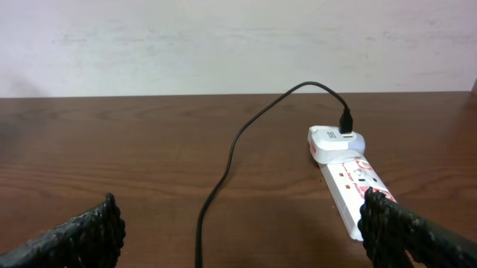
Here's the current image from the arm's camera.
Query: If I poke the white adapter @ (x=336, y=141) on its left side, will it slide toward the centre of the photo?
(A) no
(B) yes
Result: A
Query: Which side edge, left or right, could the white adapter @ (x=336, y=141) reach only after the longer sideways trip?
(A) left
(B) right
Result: A
